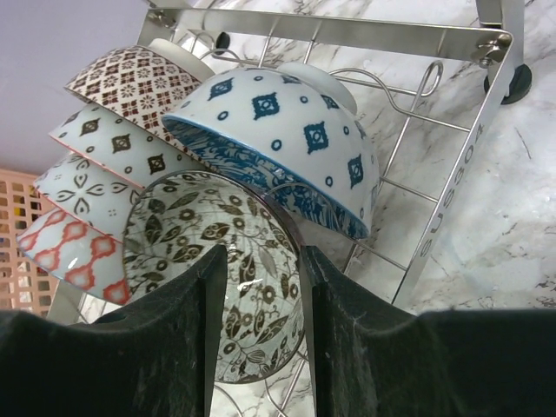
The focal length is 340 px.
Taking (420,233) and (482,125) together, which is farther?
(420,233)

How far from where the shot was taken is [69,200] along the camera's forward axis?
0.659 ft

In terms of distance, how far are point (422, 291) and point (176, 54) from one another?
0.22 metres

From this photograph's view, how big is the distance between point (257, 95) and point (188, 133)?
74mm

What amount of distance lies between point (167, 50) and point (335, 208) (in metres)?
0.15

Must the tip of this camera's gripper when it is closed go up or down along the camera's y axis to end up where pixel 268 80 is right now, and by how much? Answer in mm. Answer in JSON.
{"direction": "up", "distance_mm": 70}

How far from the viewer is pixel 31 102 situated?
0.42 m

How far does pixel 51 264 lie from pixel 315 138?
180 millimetres

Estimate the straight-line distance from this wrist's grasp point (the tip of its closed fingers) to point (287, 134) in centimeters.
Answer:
5.3

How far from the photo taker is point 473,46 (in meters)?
0.15

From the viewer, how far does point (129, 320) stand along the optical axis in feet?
0.24

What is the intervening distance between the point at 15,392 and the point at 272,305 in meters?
0.17

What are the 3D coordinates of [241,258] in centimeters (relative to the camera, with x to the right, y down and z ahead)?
(-2.2, 2.8, 20.1)

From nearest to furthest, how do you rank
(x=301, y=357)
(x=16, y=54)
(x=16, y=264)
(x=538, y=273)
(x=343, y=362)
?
(x=343, y=362) → (x=538, y=273) → (x=301, y=357) → (x=16, y=54) → (x=16, y=264)

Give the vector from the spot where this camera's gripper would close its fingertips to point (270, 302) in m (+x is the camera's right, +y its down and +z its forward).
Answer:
(0.002, 0.034, 0.044)

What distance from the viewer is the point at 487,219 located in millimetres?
198

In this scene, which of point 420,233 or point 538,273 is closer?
point 538,273

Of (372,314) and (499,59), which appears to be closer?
(372,314)

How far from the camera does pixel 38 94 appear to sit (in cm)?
41.8

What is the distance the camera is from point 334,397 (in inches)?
2.79

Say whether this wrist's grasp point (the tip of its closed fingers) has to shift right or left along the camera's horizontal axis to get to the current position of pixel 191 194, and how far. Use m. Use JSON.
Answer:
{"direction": "left", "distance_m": 0.042}

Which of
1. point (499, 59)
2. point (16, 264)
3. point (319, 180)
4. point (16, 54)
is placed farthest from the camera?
point (16, 264)

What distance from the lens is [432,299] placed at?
0.21 metres

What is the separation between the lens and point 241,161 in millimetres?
226

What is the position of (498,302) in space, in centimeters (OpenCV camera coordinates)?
(12.3, 5.2, 19.1)

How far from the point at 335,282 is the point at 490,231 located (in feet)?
0.47

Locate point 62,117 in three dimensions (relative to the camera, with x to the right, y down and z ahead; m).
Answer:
(-0.295, -0.125, 0.459)
